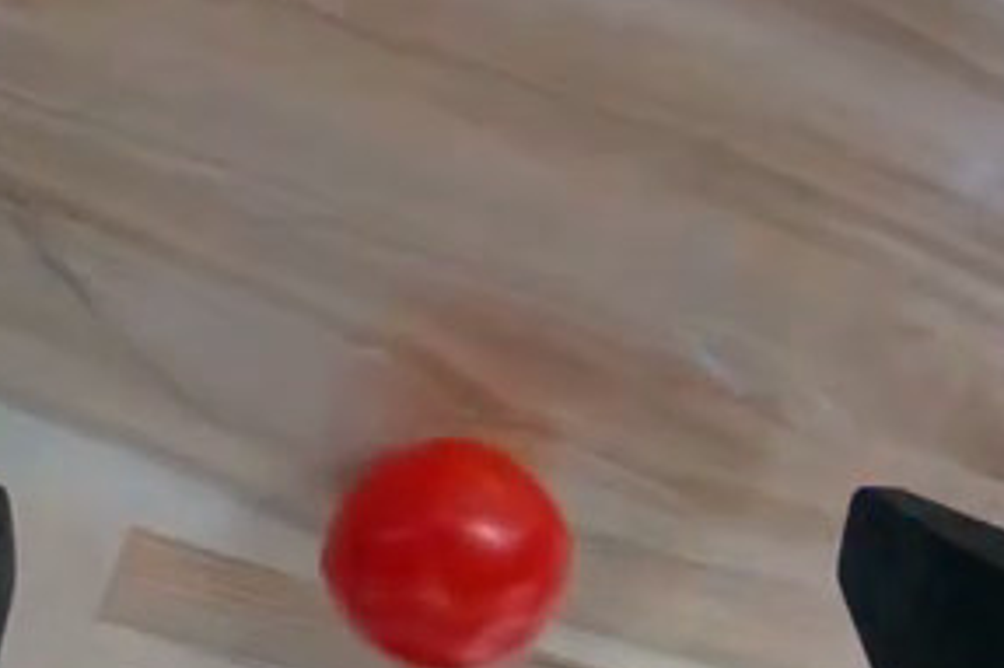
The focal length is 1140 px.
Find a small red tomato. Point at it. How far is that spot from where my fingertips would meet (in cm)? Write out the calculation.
Where the fingertips would meet: at (457, 549), depth ≈ 11.0 cm
Small red tomato: at (449, 533), depth ≈ 11.0 cm
Forward = object depth − fingertip depth = 11.0 − 11.0 = 0.0 cm
Right of the fingertips ≈ -0.1 cm
Down from the fingertips ≈ -0.1 cm
Total distance = √(forward² + right² + down²) = √(0.0² + (-0.1)² + (-0.1)²) = 0.1 cm
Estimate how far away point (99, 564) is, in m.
0.137
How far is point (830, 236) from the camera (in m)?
0.111
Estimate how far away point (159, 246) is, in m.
0.113
